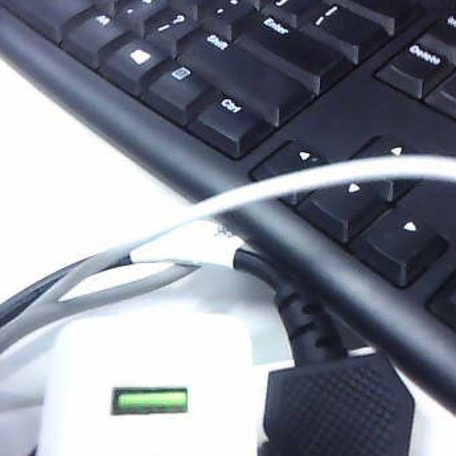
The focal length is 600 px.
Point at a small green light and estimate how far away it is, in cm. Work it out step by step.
Position in the image: (148, 399)
Edges: (111, 401), (187, 399)
Size in the image = √((187 - 111)² + (401 - 399)²) = 76 px
Actual size ≈ 1.2 cm
Distance from the camera = focal length × actual size / size in the image = 600 × 1.2 / 76 = 9.5 cm
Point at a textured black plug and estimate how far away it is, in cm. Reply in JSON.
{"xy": [336, 438], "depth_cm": 13.6}
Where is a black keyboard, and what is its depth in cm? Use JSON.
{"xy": [336, 49], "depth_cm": 20.6}
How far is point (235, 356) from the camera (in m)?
0.097
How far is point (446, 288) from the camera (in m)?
0.153
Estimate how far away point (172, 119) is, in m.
0.202
